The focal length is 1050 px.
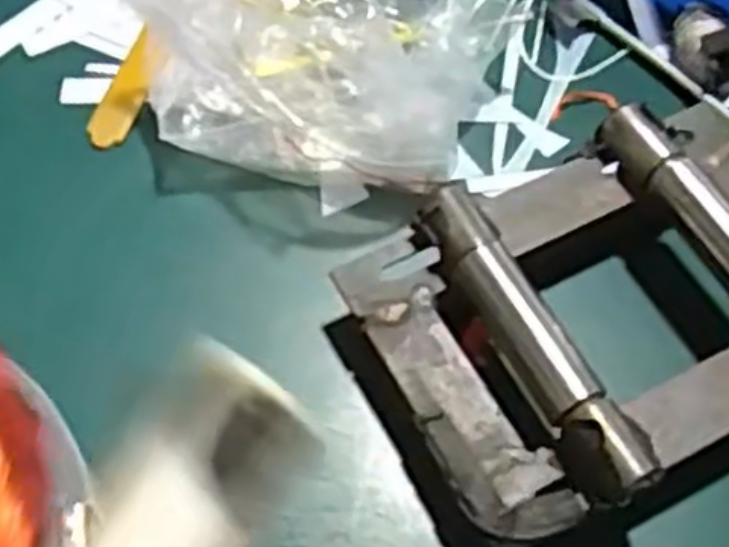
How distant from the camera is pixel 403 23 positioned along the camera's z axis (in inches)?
18.72

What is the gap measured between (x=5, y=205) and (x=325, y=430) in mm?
188

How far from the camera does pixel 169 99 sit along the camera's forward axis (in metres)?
0.48

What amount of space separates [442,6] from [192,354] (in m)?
0.30

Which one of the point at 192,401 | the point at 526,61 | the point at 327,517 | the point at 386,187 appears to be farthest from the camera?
the point at 526,61

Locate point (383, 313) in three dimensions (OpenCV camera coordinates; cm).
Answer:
(0.8, 1.6, 42.1)

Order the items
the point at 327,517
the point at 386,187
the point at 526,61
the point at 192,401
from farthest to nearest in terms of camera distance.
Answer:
the point at 526,61 > the point at 386,187 > the point at 327,517 > the point at 192,401

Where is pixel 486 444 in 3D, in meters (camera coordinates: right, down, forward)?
(0.045, 0.063, 0.394)

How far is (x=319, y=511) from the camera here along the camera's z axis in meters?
0.41

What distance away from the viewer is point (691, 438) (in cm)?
39.8

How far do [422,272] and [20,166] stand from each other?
204mm

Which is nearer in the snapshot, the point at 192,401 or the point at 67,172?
the point at 192,401

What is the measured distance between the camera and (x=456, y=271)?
419 mm

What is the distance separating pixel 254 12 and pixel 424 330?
0.15m

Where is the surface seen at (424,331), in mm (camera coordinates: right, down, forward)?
(24, 23, 419)

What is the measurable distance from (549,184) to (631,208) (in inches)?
1.43

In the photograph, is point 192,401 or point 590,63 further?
point 590,63

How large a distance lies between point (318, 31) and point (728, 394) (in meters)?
0.22

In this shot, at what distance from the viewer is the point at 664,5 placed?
1.749 ft

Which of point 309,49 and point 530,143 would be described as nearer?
point 309,49

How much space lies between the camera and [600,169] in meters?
0.46

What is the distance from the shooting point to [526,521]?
38.0 centimetres

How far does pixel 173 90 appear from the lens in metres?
0.48
